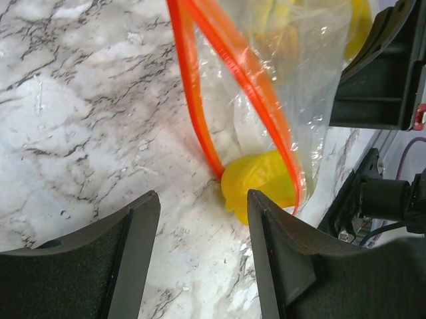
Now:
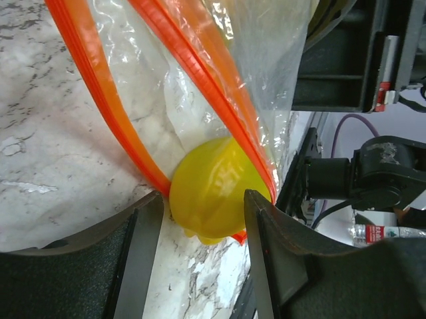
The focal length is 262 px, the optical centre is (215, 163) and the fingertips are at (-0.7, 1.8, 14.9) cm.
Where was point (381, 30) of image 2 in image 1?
[420, 59]
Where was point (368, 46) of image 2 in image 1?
[407, 73]
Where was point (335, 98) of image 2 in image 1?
[377, 117]
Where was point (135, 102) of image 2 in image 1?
[215, 119]
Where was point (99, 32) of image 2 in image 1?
[199, 68]
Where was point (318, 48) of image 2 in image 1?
[361, 75]
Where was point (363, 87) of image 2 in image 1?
[401, 108]
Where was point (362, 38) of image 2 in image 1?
[402, 66]
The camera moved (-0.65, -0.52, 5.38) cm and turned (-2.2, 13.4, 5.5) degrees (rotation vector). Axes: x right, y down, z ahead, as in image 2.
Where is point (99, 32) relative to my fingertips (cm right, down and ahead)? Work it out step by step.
Match in image 1: (199, 68)
Lens distortion: small
Corrected for the turn = (199, 68) rotated by (2.2, -13.4, -5.5) degrees = (124, 57)
Disparity in x = 124 − 99 = 25 px
Pixels from centre = 124 − 215 = -91 px
Depth = (focal length × move right − pixels from centre × move ahead) ÷ disparity = (262 × (-0.65) − (-91) × 5.38) ÷ 25 = (-170.3 − (-489.58)) ÷ 25 = 319.28 ÷ 25 = 12.8 cm
Right of the camera = (x − centre x) × depth ÷ focal length = (99 − 215) × 12.8 ÷ 262 = -5.7 cm
Down from the camera = (y − centre y) × depth ÷ focal length = (32 − 163) × 12.8 ÷ 262 = -6.4 cm
Offset = (right, down, depth) − fingertips = (-5.7, -6.4, 12.8) − (-0.7, 1.8, 14.9) = (-5.0, -8.2, -2.1) cm
Would the fingertips close on that exact spot? no
